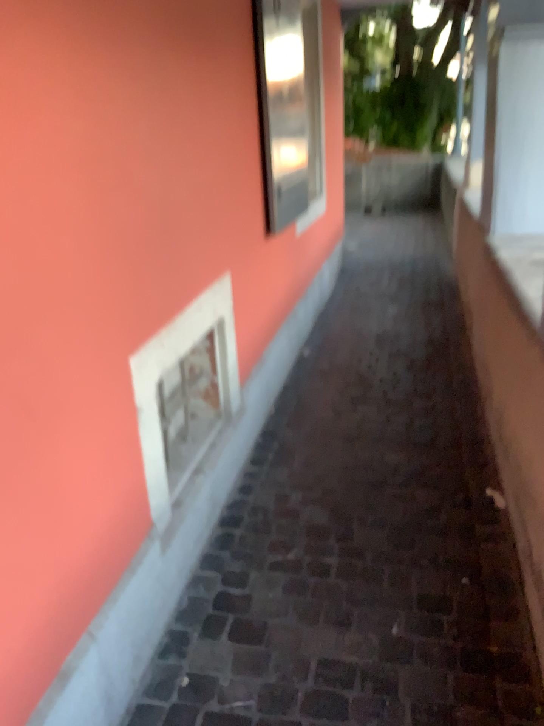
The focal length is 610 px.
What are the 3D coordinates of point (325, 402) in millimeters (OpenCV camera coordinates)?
(263, 228, 2918)

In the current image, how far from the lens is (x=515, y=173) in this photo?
2.92 m

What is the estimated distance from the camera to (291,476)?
92.3 inches

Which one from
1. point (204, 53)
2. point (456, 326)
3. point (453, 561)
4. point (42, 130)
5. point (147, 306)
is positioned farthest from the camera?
point (456, 326)

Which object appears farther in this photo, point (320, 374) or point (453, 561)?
point (320, 374)

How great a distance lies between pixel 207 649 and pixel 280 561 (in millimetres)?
377

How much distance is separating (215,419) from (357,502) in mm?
623

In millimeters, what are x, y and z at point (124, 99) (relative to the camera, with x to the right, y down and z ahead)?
(-344, -602, 1438)

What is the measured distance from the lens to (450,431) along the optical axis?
2.60 m

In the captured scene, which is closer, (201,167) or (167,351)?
(167,351)

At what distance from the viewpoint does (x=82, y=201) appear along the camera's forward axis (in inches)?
50.1

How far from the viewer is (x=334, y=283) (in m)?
4.82

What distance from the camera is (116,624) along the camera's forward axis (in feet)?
4.72

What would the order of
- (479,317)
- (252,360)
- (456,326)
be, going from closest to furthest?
(479,317) < (252,360) < (456,326)

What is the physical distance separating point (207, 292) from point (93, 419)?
807 mm

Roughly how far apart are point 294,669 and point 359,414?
139cm

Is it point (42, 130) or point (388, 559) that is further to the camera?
point (388, 559)

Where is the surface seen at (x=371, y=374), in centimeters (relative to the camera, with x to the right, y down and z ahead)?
(52, 10, 319)

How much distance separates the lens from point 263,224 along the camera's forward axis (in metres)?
2.80

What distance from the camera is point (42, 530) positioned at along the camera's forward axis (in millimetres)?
1156

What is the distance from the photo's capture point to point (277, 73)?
286 cm

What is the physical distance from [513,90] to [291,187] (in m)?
1.14

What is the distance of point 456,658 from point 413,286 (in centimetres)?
334
